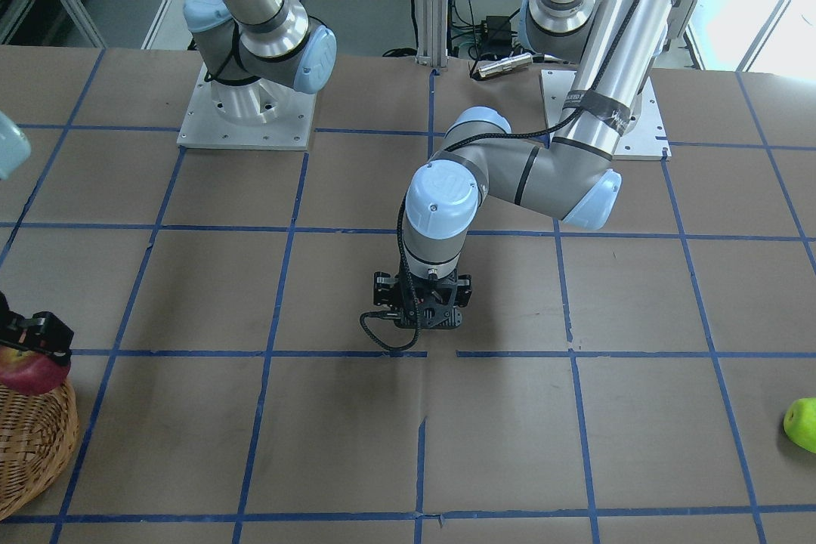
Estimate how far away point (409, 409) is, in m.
0.81
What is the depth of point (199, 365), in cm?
82.8
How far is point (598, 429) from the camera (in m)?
0.80
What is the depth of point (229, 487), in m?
0.74
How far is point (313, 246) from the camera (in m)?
0.94
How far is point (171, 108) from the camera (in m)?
1.10
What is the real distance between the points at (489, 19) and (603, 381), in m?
1.94
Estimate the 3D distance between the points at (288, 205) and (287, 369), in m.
0.33
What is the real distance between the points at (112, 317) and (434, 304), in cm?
57.0
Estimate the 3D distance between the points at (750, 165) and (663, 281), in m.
0.37
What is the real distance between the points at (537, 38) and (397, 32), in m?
1.52
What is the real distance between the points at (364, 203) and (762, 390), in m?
0.76
